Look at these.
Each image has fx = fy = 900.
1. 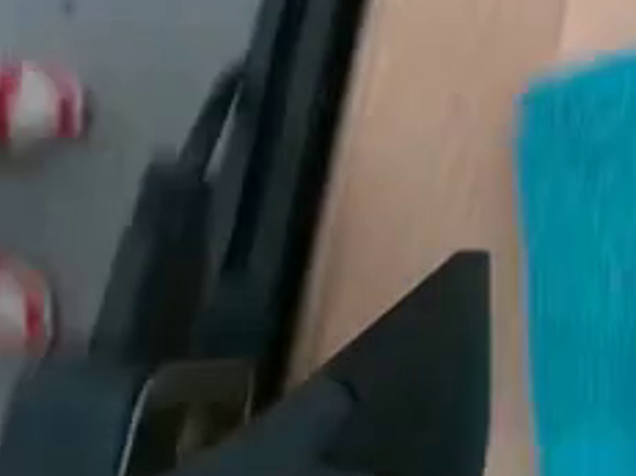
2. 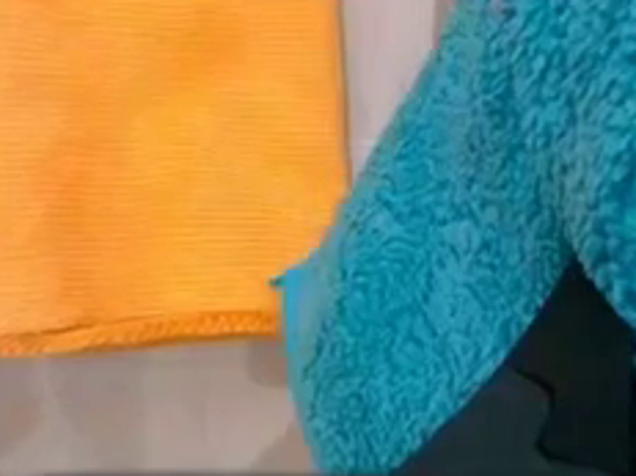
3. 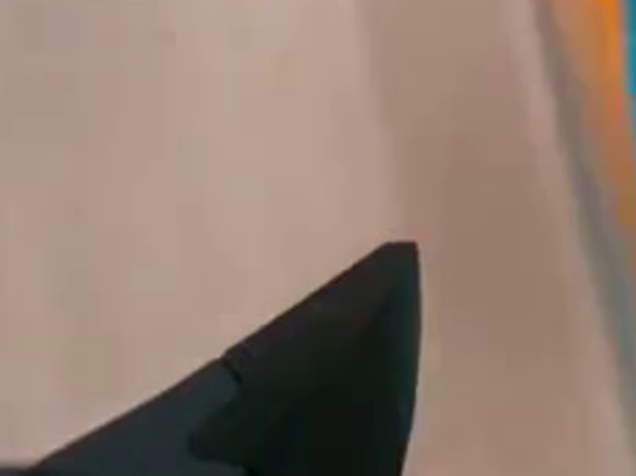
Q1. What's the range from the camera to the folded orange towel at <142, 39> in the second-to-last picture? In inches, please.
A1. 10.0 in

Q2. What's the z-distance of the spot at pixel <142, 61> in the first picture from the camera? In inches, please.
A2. 45.1 in

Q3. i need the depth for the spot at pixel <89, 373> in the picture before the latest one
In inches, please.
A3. 11.1 in

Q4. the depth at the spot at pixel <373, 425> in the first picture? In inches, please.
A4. 2.7 in

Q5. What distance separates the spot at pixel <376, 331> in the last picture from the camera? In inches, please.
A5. 3.4 in

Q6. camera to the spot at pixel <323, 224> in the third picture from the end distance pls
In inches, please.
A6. 9.0 in

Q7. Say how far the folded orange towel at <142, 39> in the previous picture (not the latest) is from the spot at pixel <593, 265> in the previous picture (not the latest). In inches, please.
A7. 7.5 in

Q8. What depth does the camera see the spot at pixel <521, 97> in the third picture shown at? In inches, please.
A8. 11.0 in

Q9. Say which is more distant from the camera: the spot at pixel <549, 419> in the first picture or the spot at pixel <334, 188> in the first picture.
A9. The spot at pixel <334, 188> in the first picture

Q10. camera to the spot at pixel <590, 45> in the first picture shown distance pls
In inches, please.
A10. 8.1 in

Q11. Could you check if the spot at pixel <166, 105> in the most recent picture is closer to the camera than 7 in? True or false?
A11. False

